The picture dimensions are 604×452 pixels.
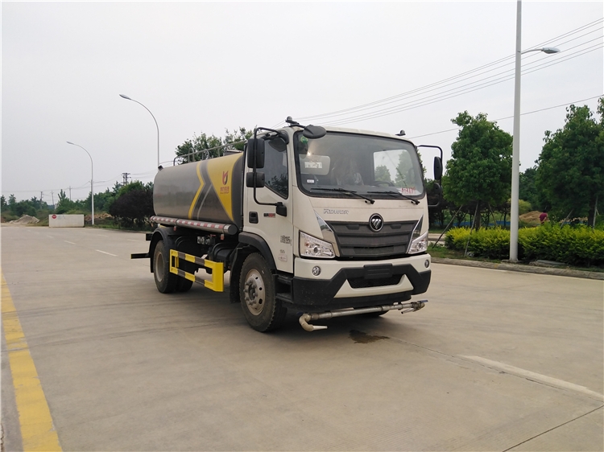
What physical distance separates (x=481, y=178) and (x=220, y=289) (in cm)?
1134

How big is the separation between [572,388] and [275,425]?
2.72 m

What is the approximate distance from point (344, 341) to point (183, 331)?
2152 mm

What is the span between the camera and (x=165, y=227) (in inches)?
380

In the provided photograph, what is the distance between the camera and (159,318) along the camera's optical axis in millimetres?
7152

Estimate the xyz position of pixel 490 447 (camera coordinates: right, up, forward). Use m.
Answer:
(1.27, -1.50, 3.23)

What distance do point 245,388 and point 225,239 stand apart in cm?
326

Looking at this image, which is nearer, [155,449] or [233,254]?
[155,449]

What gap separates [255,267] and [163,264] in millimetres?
3797

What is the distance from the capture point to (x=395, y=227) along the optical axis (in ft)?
18.8

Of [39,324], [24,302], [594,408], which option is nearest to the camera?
[594,408]

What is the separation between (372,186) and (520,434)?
3.18 meters

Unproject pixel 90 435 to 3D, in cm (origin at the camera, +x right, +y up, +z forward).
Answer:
(-151, -150, 341)

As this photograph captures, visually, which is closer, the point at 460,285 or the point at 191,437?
the point at 191,437

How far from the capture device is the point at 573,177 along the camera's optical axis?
683 inches

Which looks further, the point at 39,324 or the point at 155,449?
the point at 39,324

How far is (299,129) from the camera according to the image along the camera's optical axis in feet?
18.5

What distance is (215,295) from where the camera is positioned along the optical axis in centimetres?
910

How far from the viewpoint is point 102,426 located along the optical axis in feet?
11.6

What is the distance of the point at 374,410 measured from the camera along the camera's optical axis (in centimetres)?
379

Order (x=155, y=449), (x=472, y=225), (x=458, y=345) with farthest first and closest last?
(x=472, y=225) > (x=458, y=345) > (x=155, y=449)

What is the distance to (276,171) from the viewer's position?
5.81 m

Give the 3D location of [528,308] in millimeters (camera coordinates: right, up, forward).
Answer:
(3713, -1352, 7820)
